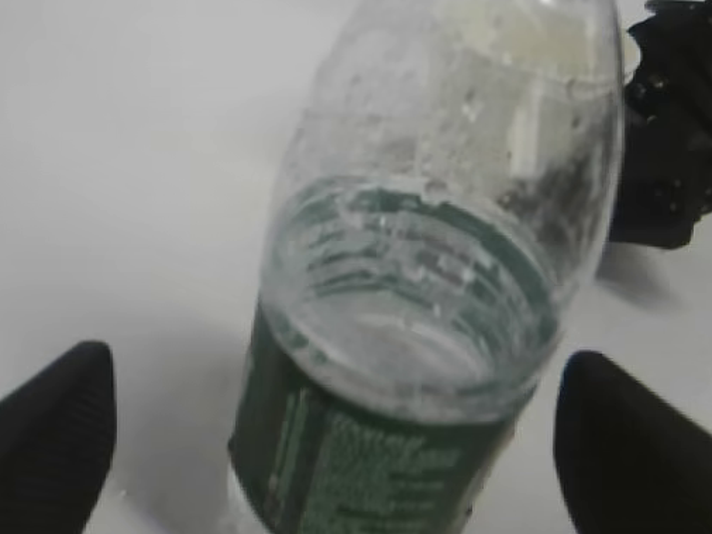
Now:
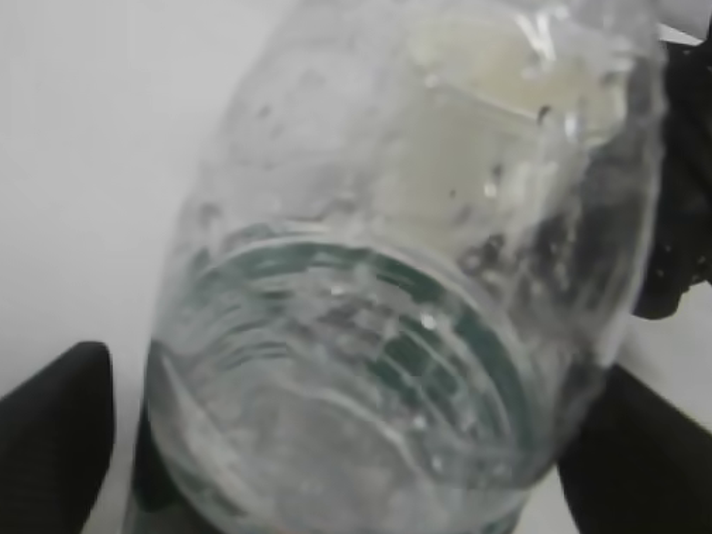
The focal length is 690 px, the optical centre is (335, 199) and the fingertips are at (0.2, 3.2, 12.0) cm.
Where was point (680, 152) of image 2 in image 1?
[685, 96]
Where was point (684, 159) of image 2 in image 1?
[688, 102]
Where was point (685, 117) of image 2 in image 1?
[690, 65]
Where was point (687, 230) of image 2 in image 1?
[694, 165]
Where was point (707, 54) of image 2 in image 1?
[710, 8]
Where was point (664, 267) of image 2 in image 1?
[676, 200]
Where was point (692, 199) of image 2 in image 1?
[696, 136]
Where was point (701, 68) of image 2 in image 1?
[703, 21]
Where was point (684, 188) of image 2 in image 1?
[688, 127]
